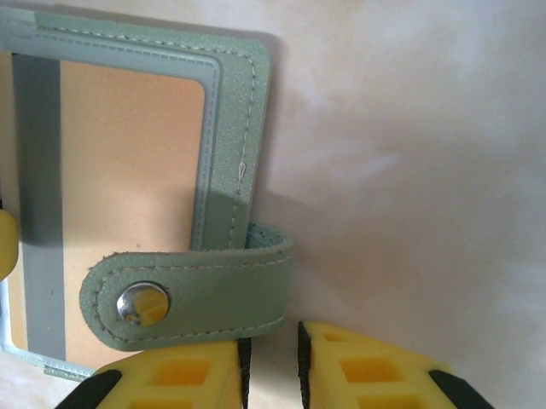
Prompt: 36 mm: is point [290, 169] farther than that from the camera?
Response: yes

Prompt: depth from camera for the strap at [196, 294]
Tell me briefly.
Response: The estimated depth of the strap at [196, 294] from the camera is 69 mm.

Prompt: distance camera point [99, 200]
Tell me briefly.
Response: From where the picture was taken, point [99, 200] is about 89 mm away.

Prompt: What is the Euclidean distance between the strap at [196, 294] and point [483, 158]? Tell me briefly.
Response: The strap at [196, 294] and point [483, 158] are 68 mm apart.

